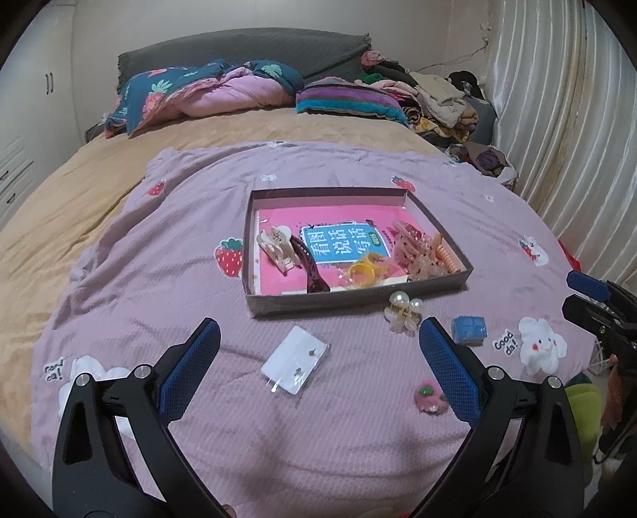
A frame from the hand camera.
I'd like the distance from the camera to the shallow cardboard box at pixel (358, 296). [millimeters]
267 millimeters from the camera.

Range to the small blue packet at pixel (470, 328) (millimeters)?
Roughly 247 millimeters from the viewpoint.

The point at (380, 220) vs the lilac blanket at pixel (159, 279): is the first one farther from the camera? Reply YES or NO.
YES

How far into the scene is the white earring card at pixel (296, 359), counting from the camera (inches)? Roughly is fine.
Somewhere near 9 inches.

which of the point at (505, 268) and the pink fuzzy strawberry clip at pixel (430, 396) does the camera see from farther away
Looks like the point at (505, 268).

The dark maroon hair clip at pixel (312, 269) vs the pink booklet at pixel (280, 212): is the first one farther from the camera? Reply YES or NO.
NO

